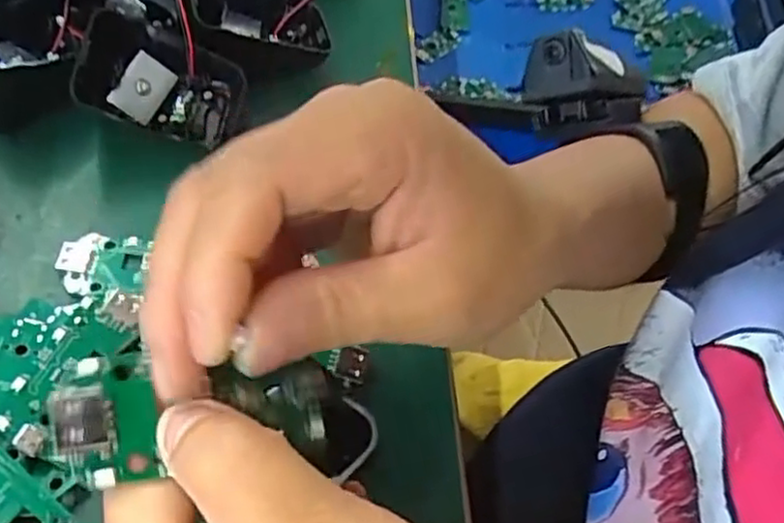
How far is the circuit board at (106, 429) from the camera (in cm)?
15.5
